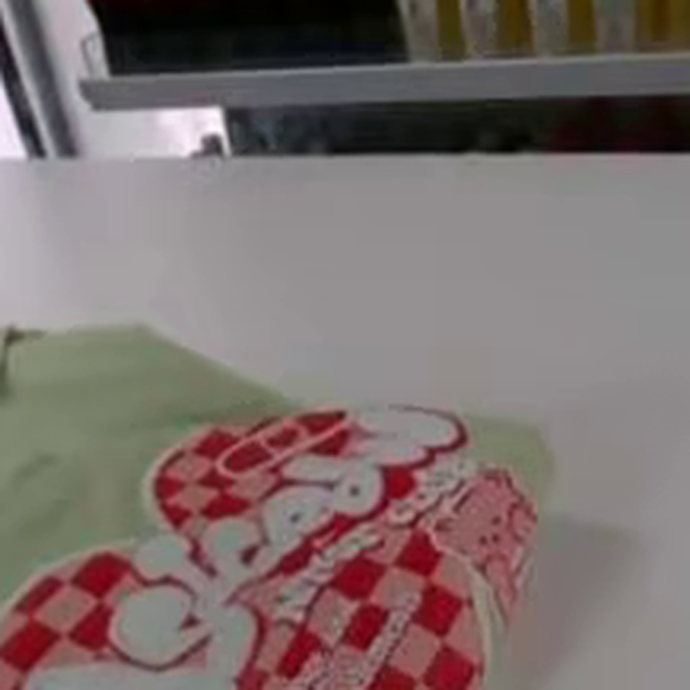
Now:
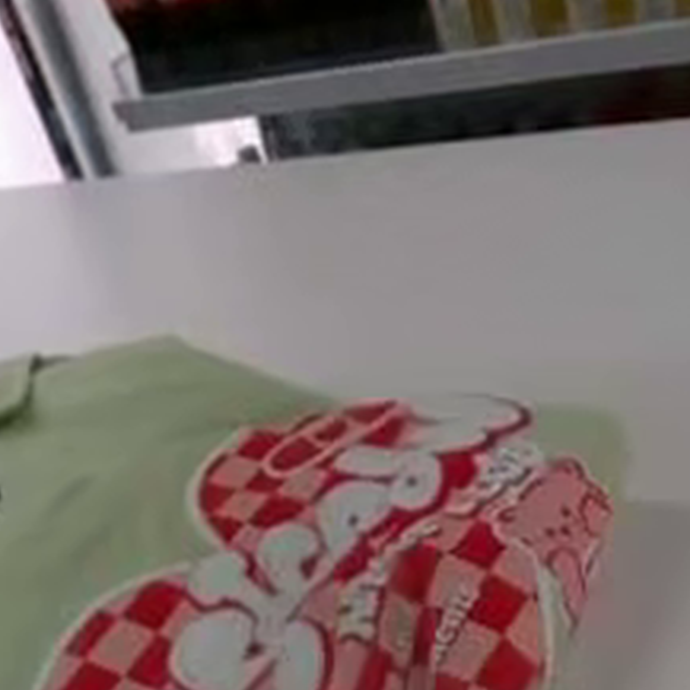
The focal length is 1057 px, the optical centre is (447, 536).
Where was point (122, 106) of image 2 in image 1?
[88, 84]
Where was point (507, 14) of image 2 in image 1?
[474, 31]
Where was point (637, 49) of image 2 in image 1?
[596, 77]
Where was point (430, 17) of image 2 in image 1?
[400, 27]
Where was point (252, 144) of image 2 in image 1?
[216, 133]
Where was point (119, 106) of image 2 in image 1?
[85, 84]
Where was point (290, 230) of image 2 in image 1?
[250, 227]
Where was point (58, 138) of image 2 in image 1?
[21, 110]
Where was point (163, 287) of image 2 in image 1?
[124, 272]
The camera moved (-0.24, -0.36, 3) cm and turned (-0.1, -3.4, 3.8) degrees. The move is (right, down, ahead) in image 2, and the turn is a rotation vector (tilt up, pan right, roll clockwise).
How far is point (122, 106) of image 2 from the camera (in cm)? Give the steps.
Same point in image 1: (88, 84)
Lens distortion: small
Corrected for the turn = (88, 84) rotated by (0.1, 3.4, -3.8) degrees = (128, 113)
Shift in y = 113 - 106 = 7 px, too small to triangulate
Depth by eye ≈ 133.7 cm
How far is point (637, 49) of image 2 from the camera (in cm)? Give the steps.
Same point in image 1: (596, 77)
Lens distortion: small
Corrected for the turn = (596, 77) rotated by (0.1, 3.4, -3.8) degrees = (629, 59)
Shift in y = 59 - 49 = 10 px
Pixels from centre = 59 - 536 = -477 px
Depth = (focal length * move down - pixels from centre * move ahead) / shift = (1057 * (-0.36) - (-477) * 3) / 10 = (-380.52 - (-1431)) / 10 = 1050.48 / 10 = 105.0 cm
